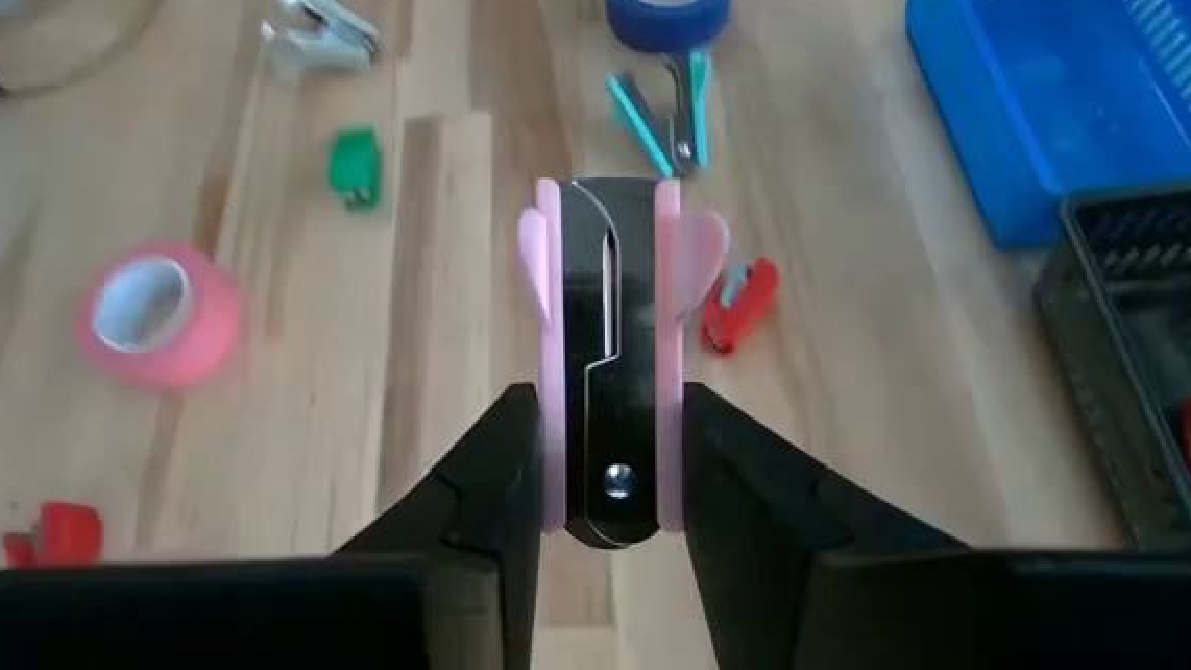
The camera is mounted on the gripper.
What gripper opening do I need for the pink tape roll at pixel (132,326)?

0.064 m

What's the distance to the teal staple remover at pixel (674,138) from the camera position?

0.298 m

